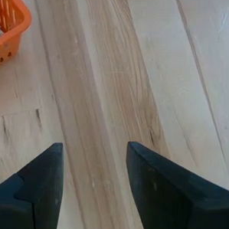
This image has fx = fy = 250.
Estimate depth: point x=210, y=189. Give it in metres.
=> Approximately 0.069 m
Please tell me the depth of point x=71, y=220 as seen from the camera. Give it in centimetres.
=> Approximately 17.9 cm
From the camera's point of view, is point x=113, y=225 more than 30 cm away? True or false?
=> False
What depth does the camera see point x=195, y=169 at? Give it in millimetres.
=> Approximately 207 mm
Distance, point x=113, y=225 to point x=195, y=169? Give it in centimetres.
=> Approximately 7.7 cm
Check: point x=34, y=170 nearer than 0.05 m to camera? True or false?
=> False
